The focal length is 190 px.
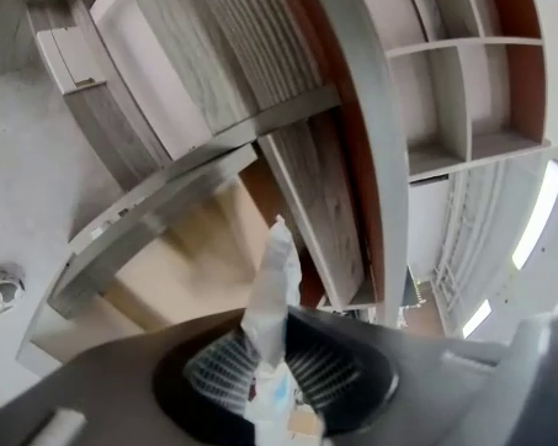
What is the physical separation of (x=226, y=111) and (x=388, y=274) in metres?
0.130

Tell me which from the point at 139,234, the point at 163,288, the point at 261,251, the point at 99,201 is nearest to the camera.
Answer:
the point at 139,234

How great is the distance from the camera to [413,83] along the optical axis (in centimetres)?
32.9

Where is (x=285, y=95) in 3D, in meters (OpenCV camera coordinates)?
(0.004, -0.066, 0.085)

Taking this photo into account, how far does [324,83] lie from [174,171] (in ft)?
0.383

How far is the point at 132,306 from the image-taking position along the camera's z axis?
0.349 ft

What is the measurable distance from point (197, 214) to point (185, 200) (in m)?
0.070

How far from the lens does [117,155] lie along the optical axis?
12.24 inches

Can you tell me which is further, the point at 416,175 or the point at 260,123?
the point at 416,175

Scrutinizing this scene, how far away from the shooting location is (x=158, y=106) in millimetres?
354

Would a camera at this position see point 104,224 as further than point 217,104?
Yes

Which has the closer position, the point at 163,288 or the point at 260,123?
the point at 260,123

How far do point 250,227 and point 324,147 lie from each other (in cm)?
10.8

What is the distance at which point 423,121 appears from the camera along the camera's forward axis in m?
0.380

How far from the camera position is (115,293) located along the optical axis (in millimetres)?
97

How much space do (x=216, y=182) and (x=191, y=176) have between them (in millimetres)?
16

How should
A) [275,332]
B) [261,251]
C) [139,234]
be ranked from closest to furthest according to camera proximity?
[139,234], [275,332], [261,251]

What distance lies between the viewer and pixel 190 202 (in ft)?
0.273

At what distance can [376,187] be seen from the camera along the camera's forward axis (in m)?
0.068

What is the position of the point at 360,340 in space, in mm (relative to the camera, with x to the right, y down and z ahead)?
(34, 48, 66)

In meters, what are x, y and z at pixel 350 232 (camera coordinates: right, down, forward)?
(0.068, 0.009, 0.172)

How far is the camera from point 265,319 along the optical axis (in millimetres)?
89

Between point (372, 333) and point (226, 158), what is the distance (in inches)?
4.44
